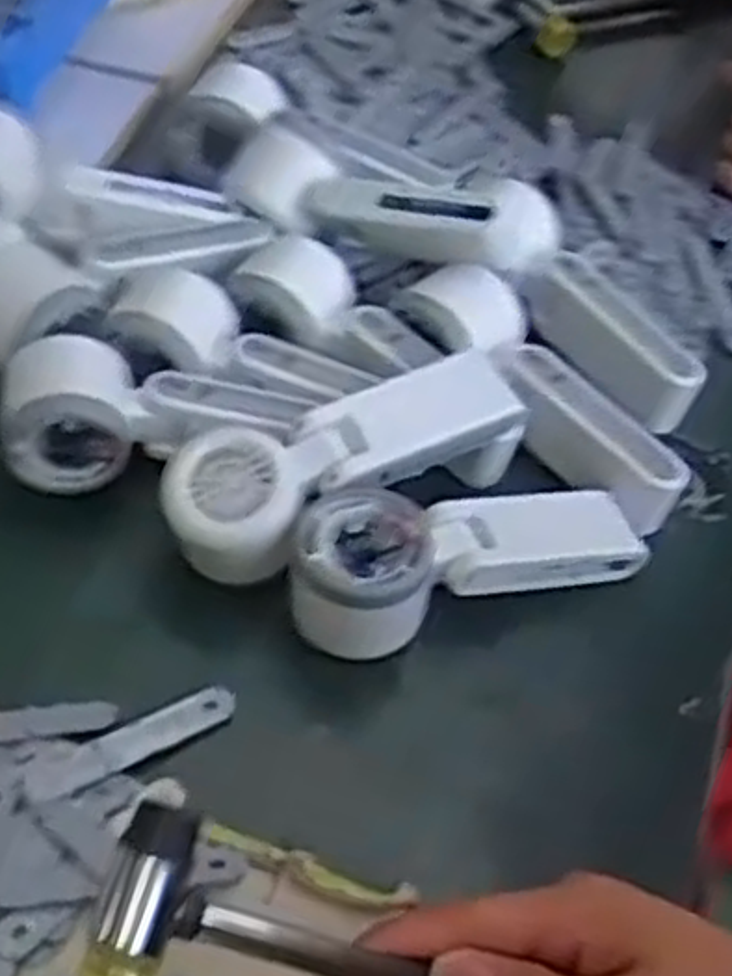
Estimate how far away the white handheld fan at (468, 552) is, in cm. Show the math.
Edges: (287, 566), (644, 566)
Actual size ≈ 15.9 cm
Size in the image = 644 - 287 = 357 px
Focal length ≈ 1270 px
Depth = focal length × actual size / size in the image = 1270 × 15.9 / 357 = 56.6 cm
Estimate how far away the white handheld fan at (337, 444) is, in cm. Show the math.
Edges: (178, 548), (492, 359)
Actual size ≈ 16.6 cm
Size in the image = √((492 - 178)² + (548 - 359)²) = 366 px
Depth = focal length × actual size / size in the image = 1270 × 16.6 / 366 = 57.6 cm
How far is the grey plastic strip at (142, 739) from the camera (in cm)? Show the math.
Edges: (21, 789), (235, 704)
Actual size ≈ 9.5 cm
Size in the image = √((235 - 21)² + (789 - 704)²) = 230 px
Depth = focal length × actual size / size in the image = 1270 × 9.5 / 230 = 52.5 cm
